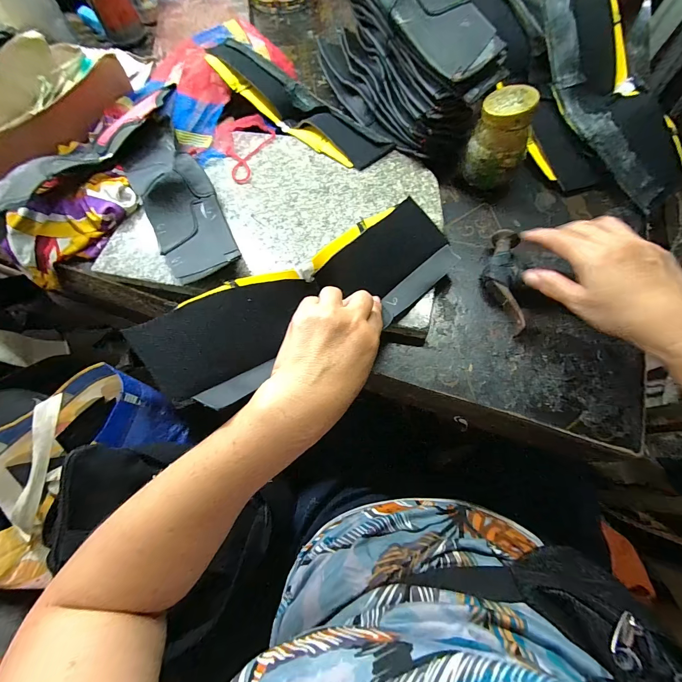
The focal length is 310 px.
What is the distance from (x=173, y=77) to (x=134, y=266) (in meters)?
0.36

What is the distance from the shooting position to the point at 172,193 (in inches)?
15.41

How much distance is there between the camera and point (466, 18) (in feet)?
1.18

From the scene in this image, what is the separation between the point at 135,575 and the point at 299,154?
0.48 m

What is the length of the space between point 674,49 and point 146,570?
7.590ft

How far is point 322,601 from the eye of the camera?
30.6 cm

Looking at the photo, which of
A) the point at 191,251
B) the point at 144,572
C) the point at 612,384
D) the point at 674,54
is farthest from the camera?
the point at 674,54

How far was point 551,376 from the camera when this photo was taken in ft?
1.02

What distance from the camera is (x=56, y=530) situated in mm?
320

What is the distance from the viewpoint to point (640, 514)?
0.77 metres

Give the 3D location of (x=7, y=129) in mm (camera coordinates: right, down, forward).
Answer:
(-432, -273, 408)

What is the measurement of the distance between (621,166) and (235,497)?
54.8 cm

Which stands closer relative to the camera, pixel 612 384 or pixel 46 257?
pixel 612 384

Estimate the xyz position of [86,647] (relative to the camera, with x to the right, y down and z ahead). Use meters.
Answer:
(-0.150, 0.181, 0.185)

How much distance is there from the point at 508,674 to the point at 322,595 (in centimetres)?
17.6

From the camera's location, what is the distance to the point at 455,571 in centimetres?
29.0

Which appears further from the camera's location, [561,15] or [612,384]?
[561,15]

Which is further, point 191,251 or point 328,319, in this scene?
point 191,251

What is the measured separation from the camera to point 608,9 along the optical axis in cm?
37.6

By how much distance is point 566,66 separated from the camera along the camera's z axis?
1.289 feet

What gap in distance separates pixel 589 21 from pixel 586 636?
2.147 feet

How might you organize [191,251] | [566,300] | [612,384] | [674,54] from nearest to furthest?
1. [566,300]
2. [612,384]
3. [191,251]
4. [674,54]

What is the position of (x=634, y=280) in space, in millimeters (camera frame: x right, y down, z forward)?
(221, -45, 237)
